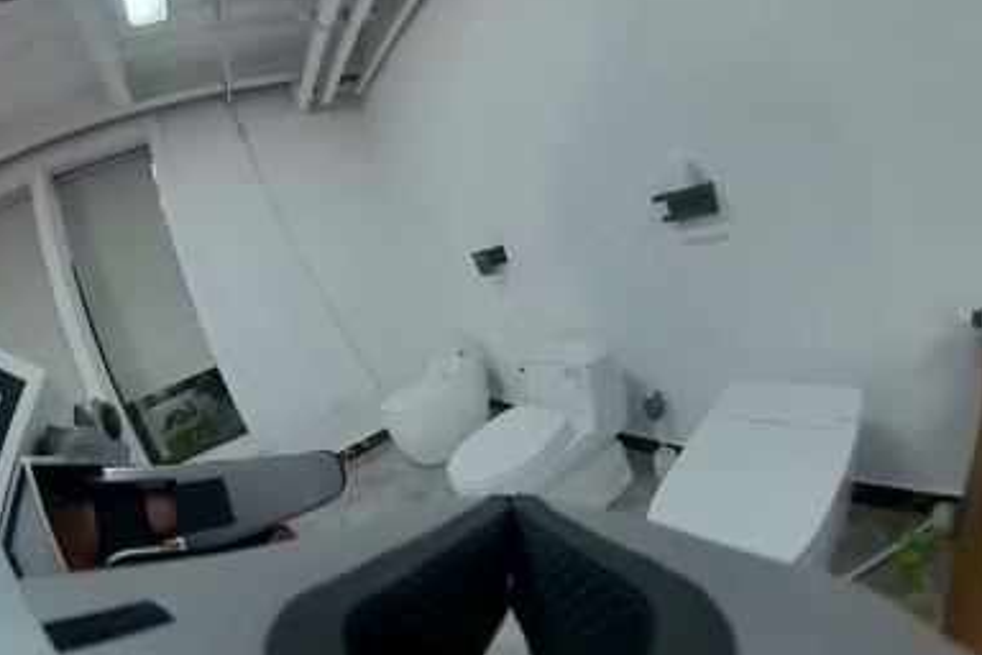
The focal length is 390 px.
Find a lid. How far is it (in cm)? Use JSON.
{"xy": [517, 441], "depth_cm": 132.0}
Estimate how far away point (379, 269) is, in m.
2.816
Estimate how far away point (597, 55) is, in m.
1.177
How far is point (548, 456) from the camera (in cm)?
124.7
